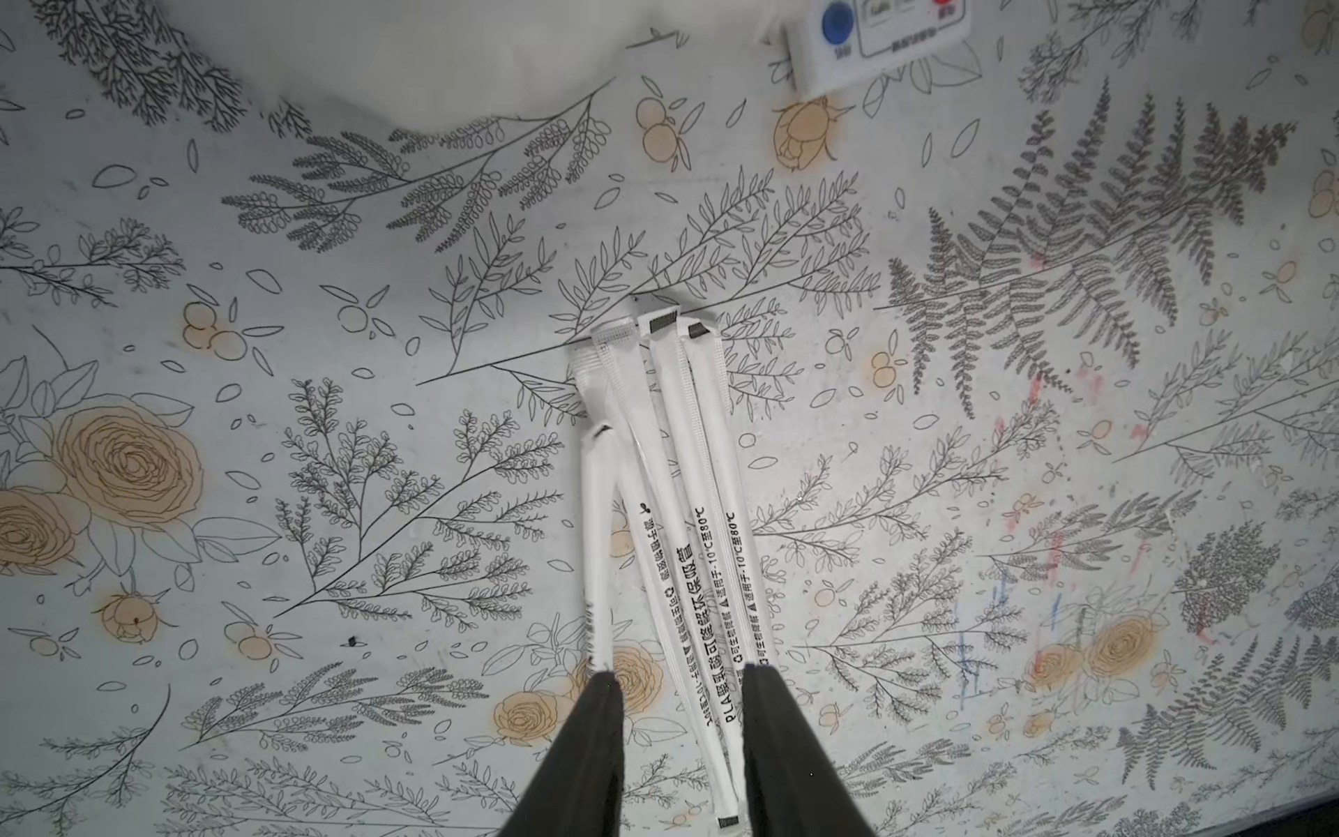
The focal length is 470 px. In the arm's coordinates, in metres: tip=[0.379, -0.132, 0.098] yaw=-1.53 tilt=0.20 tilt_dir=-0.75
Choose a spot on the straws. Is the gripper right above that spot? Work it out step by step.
Straws: at (688, 471)
Spot straight below the gripper: (645, 489)
Offset right in the image ≈ 0.016 m
Offset up in the image ≈ 0.005 m
Image right, in the arm's axes = (cos(yaw), sin(yaw)) = (cos(-1.53), sin(-1.53)) = (0.041, -0.999)
Image up, in the arm's axes = (-sin(yaw), cos(yaw)) = (0.999, 0.041)
Move = offset right × image right + offset up × image up = 0.016 × (0.041, -0.999) + 0.005 × (0.999, 0.041) = (0.006, -0.016) m
Target = tip + move = (0.379, -0.132) + (0.006, -0.016) = (0.385, -0.148) m
Length of the move = √(0.006² + (-0.016)²) = 0.017 m
Lined up (within 0.02 m)? 0.017 < 0.02, so yes
